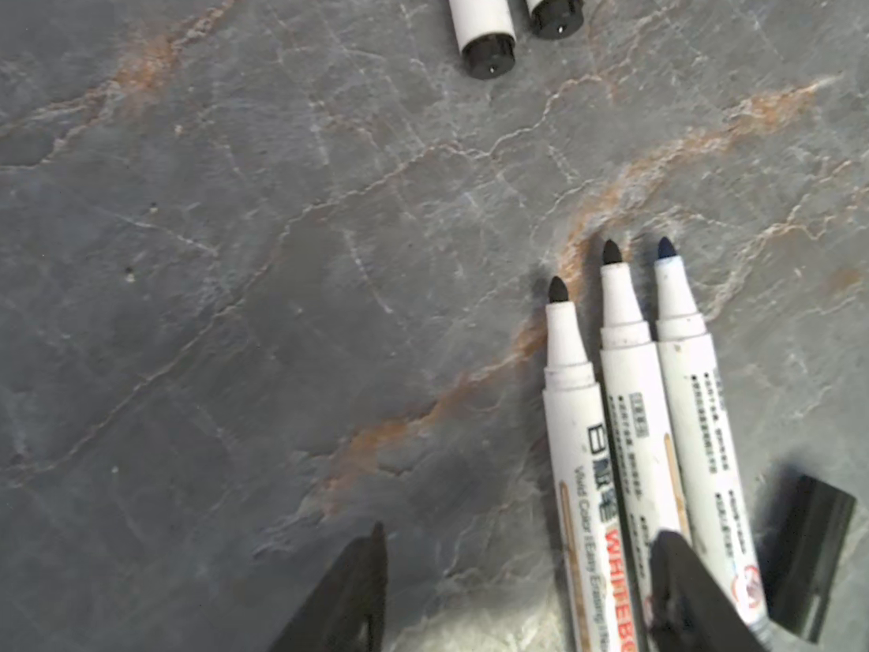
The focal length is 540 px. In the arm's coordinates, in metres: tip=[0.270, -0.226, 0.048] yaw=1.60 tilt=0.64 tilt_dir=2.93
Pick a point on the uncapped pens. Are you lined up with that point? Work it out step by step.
Uncapped pens: pixel (629, 390)
Where the gripper would land, going straight down: (477, 515)
Gap right in the picture ≈ 0.034 m
Gap up in the picture ≈ 0.027 m
Picture right, in the arm's axes = (cos(yaw), sin(yaw)) = (cos(1.60), sin(1.60)) = (-0.029, 1.000)
Picture up, in the arm's axes = (-sin(yaw), cos(yaw)) = (-1.000, -0.029)
Move = gap right × picture right + gap up × picture up = 0.034 × (-0.029, 1.000) + 0.027 × (-1.000, -0.029) = (-0.028, 0.033) m
Target = tip + move = (0.270, -0.226) + (-0.028, 0.033) = (0.242, -0.193) m
Length of the move = √((-0.028)² + 0.033²) = 0.043 m
Lined up (within 0.02 m)? 0.043 ≥ 0.02, so no
